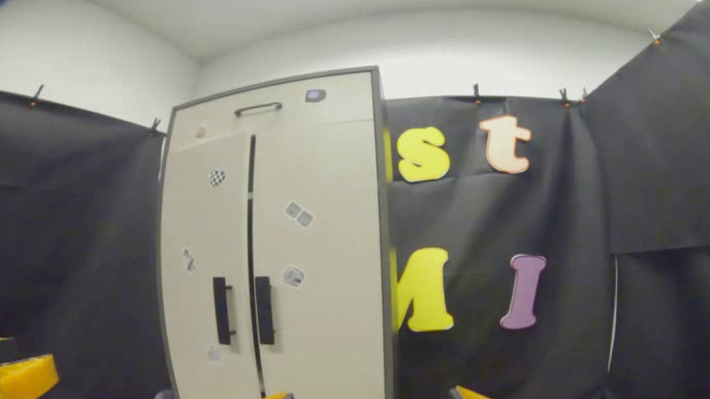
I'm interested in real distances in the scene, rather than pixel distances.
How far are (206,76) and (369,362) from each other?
8.194ft

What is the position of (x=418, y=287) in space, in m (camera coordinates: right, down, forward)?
(0.219, 0.336, 1.058)

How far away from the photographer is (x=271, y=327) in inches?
22.76

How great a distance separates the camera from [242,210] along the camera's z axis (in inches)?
26.04

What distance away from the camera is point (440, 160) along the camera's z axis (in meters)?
1.216

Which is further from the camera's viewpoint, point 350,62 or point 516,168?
point 350,62

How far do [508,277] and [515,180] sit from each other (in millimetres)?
406

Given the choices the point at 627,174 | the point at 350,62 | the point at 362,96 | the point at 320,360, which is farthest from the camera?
the point at 350,62

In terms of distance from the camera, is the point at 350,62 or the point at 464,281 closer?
the point at 464,281

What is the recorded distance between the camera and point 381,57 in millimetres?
1857

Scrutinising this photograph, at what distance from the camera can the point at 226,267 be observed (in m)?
0.634

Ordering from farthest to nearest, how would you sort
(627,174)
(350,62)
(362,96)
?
(350,62)
(627,174)
(362,96)

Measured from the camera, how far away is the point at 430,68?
143.6cm

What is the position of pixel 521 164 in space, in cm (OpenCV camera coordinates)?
(62.2, -18.1, 113.2)

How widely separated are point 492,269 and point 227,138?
94.1 centimetres

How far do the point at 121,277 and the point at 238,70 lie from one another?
179.9cm

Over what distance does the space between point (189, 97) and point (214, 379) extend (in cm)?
226.0

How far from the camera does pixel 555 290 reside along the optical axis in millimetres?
970

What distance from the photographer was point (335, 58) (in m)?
1.930

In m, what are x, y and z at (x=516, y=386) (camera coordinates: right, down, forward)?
(0.600, 0.736, 0.898)

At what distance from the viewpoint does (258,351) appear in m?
0.577

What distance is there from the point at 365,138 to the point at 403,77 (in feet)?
3.152

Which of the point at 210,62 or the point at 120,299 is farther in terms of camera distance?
the point at 210,62
